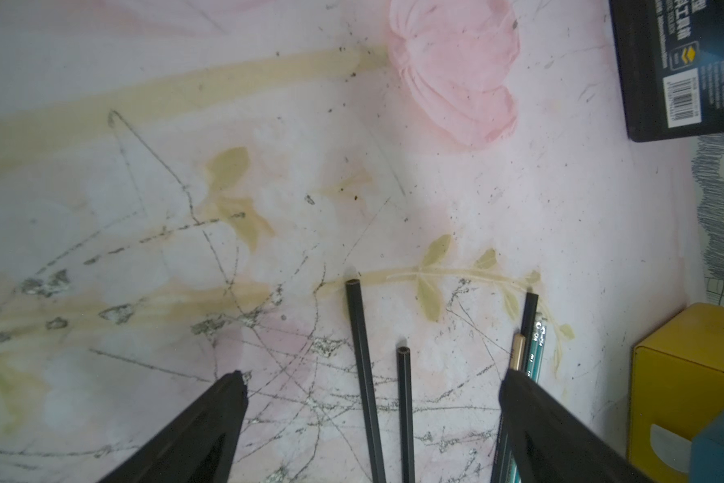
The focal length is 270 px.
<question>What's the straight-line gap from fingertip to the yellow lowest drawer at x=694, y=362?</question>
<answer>~365mm</answer>
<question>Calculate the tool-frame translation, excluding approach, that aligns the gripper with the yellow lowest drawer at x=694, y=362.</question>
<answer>315mm right, 139mm down</answer>
